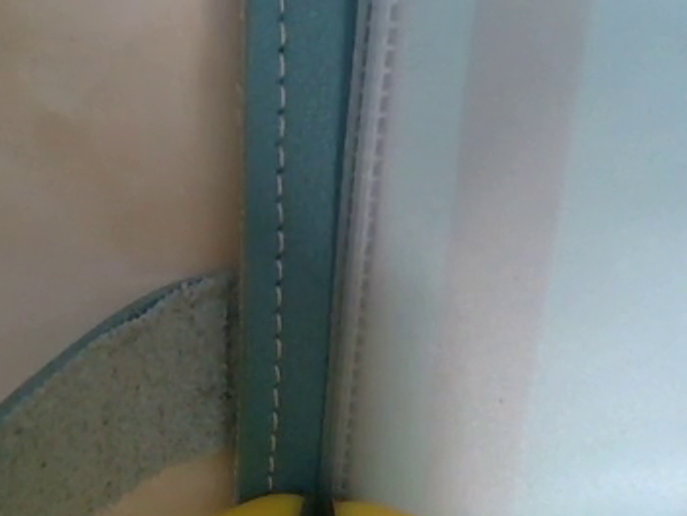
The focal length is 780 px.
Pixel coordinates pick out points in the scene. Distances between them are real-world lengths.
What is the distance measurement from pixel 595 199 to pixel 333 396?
0.036 m

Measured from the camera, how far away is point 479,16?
75 mm

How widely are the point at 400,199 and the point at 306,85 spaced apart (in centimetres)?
1.5

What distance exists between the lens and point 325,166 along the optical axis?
3.03 inches

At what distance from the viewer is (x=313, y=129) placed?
0.076 metres

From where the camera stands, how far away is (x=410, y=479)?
0.090 m

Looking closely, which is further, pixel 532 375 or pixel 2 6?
pixel 532 375

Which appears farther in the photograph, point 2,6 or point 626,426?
point 626,426

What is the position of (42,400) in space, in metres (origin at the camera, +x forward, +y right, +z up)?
(0.073, -0.029, -0.014)

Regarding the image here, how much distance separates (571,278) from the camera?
0.087 m

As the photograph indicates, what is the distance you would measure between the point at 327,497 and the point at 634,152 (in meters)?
0.051

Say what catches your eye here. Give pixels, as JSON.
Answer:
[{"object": "clear sleeve", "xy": [565, 227]}]

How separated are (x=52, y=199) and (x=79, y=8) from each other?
19 millimetres

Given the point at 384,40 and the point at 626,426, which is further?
the point at 626,426

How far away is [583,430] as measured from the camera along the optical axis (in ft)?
0.311

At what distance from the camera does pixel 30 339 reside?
80 mm

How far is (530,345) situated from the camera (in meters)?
0.088

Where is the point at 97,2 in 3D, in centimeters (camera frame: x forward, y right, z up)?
(7.2, -2.3, 2.4)
